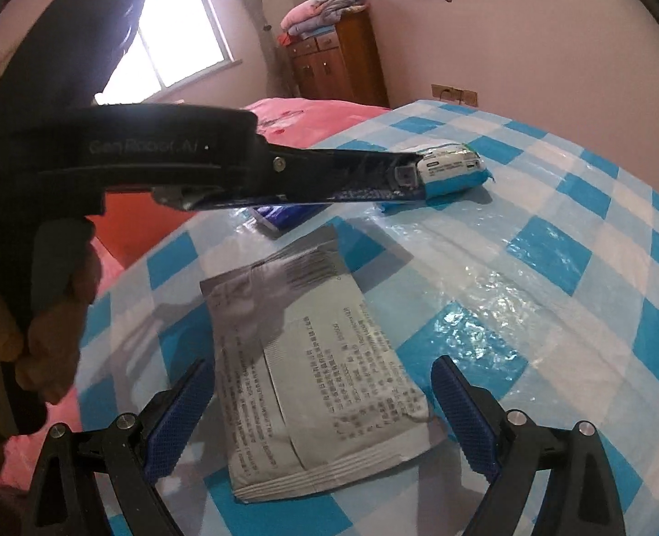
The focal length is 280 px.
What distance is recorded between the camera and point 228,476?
0.346ft

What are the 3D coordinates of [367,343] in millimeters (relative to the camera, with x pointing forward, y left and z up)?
(121, -17, -33)

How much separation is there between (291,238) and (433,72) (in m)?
1.75

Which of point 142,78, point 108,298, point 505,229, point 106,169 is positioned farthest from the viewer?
point 142,78

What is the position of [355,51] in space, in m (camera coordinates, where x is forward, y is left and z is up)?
(1.526, -0.182, 1.501)

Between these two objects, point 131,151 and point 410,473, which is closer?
point 131,151

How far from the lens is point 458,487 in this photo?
83 mm

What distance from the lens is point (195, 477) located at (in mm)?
106

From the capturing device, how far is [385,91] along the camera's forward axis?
5.913ft

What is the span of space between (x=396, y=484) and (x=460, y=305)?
0.10 metres

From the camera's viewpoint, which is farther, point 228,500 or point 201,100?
point 201,100

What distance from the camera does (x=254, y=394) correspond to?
0.12 m

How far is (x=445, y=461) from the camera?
9.3cm

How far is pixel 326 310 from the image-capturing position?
0.442 feet

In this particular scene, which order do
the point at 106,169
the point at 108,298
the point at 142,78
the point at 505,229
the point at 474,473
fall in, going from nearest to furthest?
the point at 106,169, the point at 474,473, the point at 505,229, the point at 108,298, the point at 142,78

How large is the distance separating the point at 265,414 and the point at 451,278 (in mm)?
126

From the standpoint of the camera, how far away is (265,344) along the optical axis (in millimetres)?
128

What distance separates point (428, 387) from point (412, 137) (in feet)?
0.92

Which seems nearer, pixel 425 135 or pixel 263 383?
pixel 263 383

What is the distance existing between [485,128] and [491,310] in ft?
0.91

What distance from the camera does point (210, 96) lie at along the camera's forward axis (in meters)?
2.16

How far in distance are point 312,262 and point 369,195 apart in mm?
49

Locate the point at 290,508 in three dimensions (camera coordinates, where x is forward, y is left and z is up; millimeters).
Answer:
(91, 17, -107)
